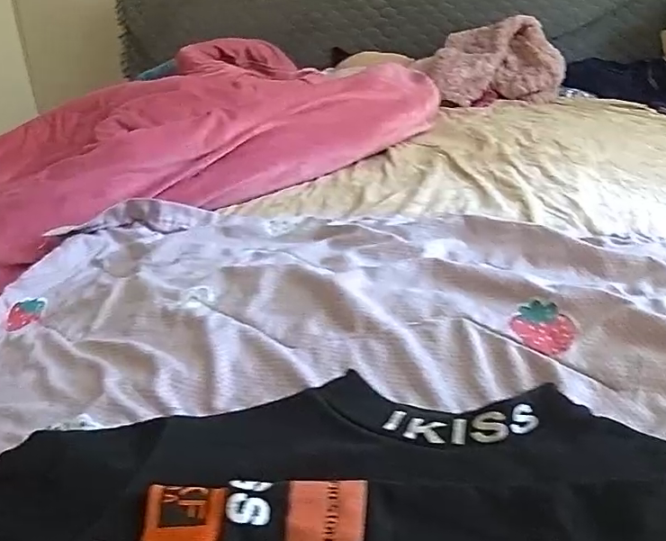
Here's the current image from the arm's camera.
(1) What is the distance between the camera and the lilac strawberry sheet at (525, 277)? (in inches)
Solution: Depth: 18.2 inches.
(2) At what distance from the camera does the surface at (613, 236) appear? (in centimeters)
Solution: About 57.9 centimeters.
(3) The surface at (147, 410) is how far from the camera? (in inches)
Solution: I'd estimate 14.9 inches.
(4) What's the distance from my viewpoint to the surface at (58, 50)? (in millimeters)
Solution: Depth: 2400 millimeters.
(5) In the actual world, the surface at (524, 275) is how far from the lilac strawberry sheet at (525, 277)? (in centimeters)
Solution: Close to 0.6 centimeters.
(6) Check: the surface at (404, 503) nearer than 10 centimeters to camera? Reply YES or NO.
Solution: NO
